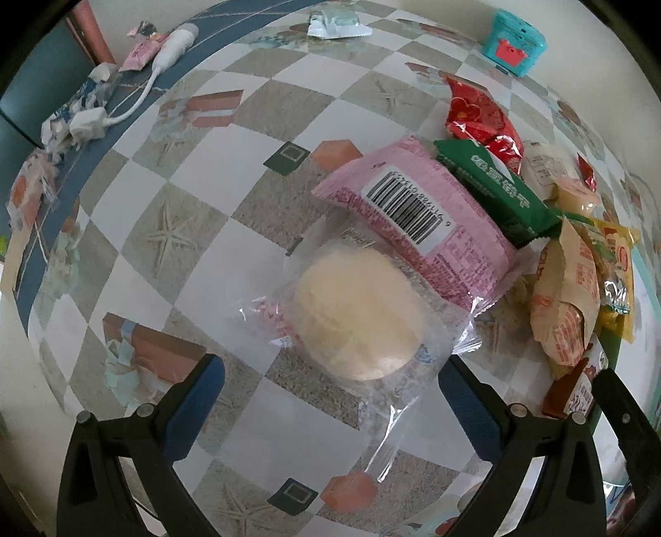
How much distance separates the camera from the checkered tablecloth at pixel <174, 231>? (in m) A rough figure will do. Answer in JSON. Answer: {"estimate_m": 0.13}
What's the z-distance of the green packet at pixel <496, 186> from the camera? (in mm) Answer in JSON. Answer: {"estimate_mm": 100}
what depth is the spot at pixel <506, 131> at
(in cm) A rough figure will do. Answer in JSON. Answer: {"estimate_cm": 11}
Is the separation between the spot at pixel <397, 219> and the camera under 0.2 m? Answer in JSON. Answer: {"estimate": true}
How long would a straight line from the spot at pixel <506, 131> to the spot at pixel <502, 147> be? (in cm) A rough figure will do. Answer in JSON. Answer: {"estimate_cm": 1}
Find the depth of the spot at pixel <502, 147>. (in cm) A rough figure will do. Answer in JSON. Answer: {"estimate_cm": 11}
